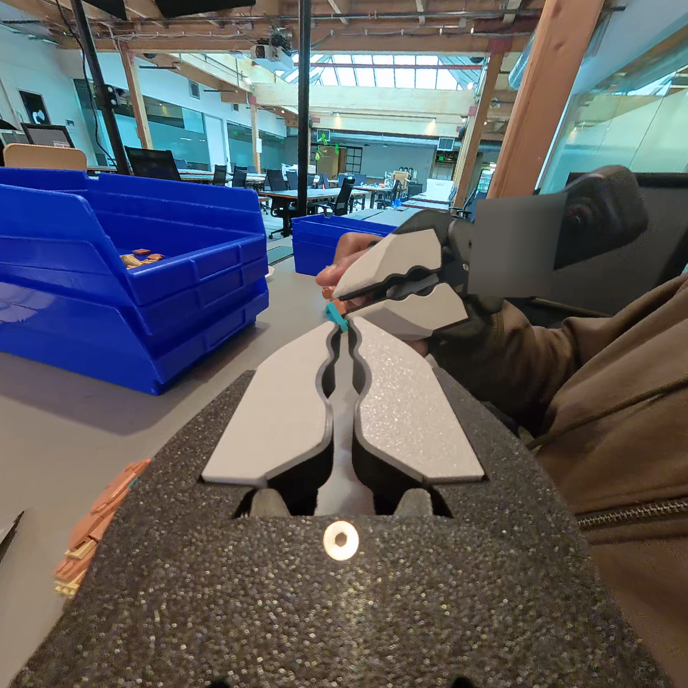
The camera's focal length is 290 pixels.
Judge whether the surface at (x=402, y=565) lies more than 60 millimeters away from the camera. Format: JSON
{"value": false}
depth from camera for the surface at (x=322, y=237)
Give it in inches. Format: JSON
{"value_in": 32.1}
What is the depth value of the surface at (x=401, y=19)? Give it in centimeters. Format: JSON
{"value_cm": 440.3}
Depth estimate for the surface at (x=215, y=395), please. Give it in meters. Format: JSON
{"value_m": 0.297}
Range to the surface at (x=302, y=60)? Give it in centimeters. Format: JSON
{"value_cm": 121.9}
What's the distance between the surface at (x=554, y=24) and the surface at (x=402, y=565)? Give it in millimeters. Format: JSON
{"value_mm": 1844}
